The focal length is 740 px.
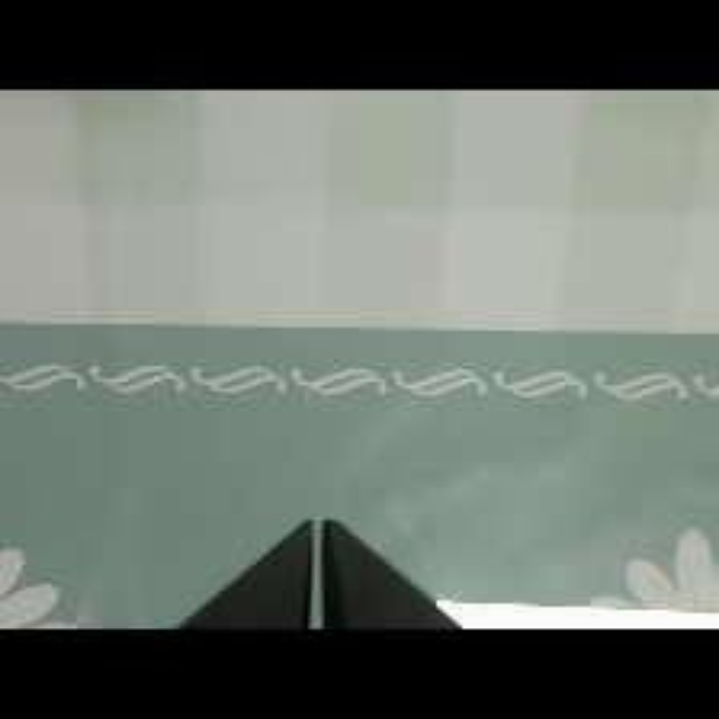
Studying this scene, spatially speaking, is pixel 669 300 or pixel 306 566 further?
pixel 669 300

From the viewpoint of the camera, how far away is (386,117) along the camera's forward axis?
0.243 metres

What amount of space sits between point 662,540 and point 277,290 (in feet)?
0.602

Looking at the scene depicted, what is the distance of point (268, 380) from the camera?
0.270 meters

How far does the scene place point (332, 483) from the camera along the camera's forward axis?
28.4cm

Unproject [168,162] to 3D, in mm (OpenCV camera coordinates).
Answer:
(-48, -79, 246)

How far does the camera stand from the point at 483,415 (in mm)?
278

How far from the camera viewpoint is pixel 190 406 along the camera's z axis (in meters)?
0.272

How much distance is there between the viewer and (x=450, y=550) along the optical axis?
11.57 inches

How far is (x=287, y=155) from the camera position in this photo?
0.246m

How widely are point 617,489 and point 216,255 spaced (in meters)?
0.178

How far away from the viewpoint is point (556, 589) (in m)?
0.301

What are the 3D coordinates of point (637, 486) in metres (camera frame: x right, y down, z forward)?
(0.127, 0.034, 0.289)

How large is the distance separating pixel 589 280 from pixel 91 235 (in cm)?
17.6

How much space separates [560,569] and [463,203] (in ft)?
0.497

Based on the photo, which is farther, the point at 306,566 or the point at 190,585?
the point at 190,585

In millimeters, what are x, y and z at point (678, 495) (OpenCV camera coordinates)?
(144, 38, 290)

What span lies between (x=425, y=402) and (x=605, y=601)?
11.7cm

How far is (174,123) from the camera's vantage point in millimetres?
242

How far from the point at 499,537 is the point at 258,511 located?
9.6 cm
